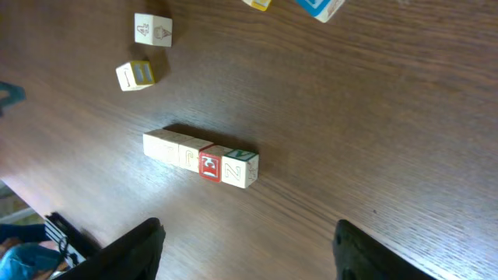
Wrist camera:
Going 2.7 inches along the direction the fingers point: short of the pale block at (239, 160) still? Write 1 for yes and 0 for no. -> 1
